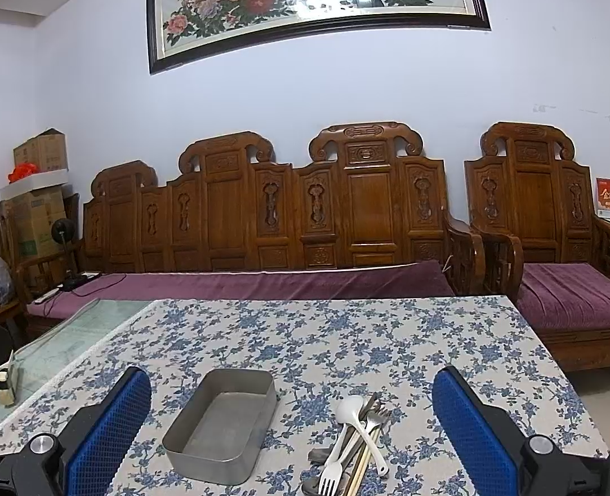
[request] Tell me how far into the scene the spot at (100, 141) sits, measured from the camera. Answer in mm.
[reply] 1854 mm.
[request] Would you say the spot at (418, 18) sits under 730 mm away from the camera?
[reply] No.
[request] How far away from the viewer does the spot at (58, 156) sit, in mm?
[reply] 1872 mm.
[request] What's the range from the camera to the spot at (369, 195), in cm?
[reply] 153.8 cm.
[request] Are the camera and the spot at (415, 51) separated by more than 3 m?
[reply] No.
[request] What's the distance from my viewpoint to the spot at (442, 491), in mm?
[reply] 327 mm.
